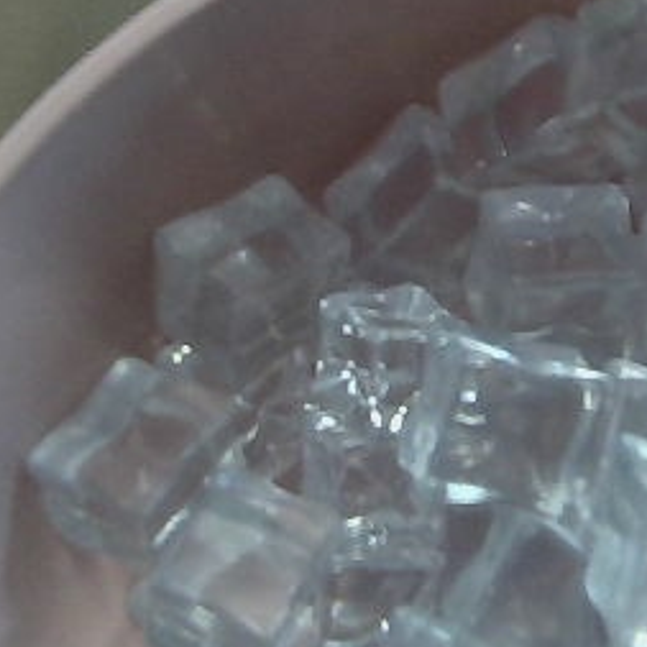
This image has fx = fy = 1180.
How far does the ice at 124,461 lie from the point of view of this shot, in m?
0.176m
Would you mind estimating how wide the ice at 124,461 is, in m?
0.029m
